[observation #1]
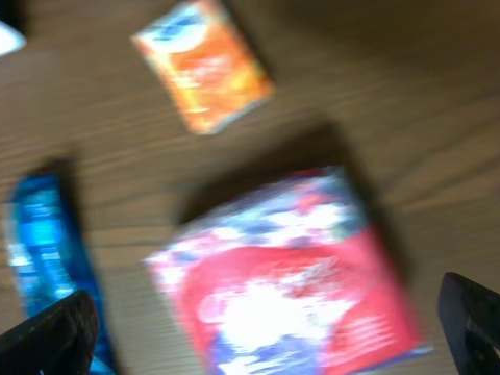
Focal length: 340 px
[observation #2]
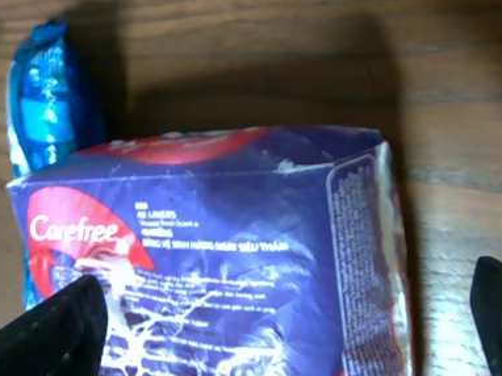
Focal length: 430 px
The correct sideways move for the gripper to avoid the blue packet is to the right.
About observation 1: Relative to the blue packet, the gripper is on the right.
